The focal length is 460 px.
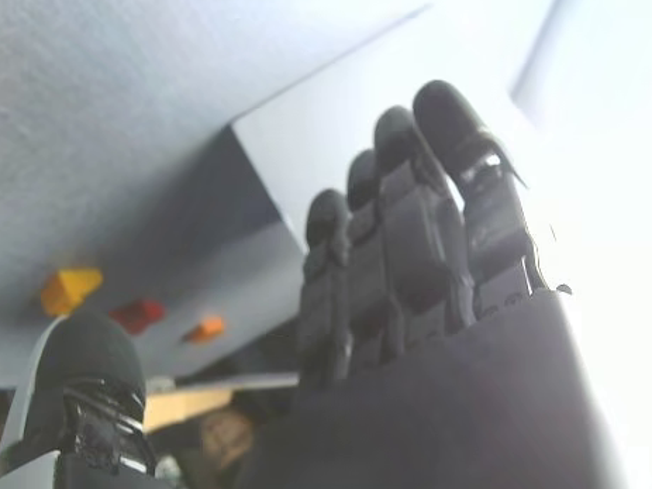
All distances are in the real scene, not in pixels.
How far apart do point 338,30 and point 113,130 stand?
12.9 centimetres

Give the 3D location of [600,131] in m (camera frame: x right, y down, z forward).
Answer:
(0.239, -0.098, 0.405)

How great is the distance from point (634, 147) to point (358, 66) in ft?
0.86

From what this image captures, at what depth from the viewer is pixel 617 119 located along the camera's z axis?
384 mm

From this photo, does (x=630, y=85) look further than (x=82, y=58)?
Yes

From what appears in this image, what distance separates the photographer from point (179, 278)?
1.468 feet

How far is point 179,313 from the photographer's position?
21.22 inches

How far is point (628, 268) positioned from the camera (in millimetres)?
470

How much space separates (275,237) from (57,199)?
0.763ft

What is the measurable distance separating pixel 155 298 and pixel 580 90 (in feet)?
1.41

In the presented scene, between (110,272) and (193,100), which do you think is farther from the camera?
(110,272)

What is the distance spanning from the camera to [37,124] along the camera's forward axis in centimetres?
21.8

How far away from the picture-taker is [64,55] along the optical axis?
7.68 inches

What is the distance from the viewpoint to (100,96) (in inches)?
8.71

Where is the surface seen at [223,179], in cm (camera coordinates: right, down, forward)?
(-7.2, -4.5, 33.3)

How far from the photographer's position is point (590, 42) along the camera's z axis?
0.36 m

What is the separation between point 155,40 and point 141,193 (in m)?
0.11

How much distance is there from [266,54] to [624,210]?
0.37m

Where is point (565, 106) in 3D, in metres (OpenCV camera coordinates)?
(0.216, -0.124, 0.423)

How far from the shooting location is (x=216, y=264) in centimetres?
46.2
